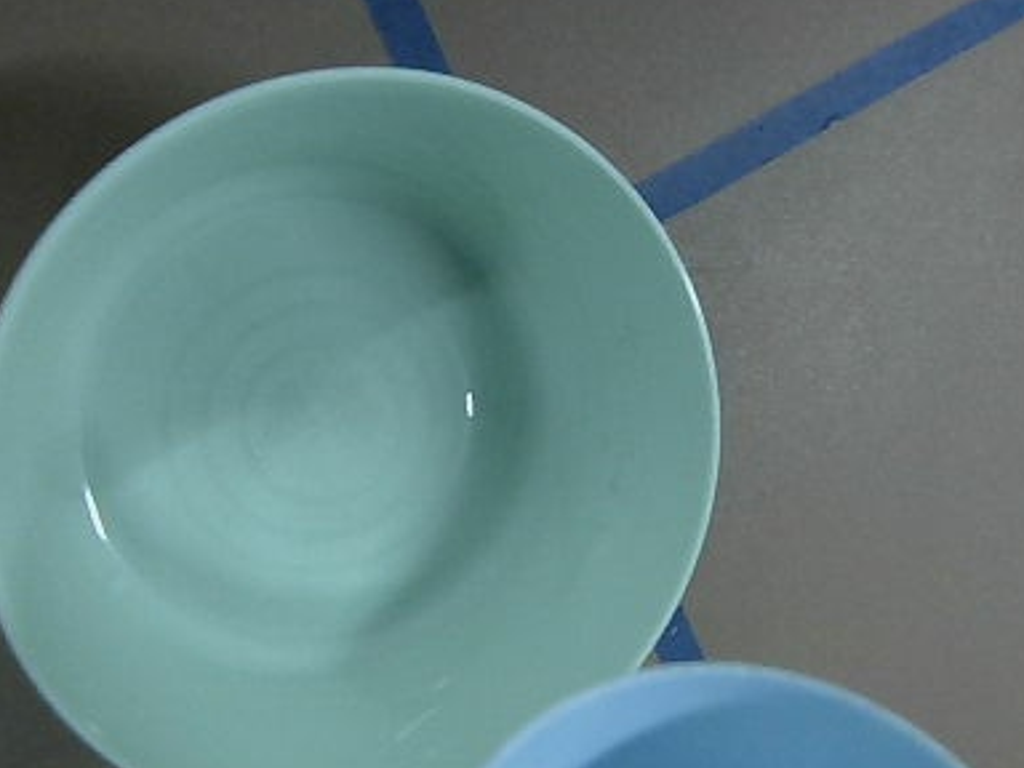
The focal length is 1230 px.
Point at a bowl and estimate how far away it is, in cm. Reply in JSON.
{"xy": [345, 404], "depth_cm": 22.8}
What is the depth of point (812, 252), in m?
0.273
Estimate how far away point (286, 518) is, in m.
0.226
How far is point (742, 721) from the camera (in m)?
0.170
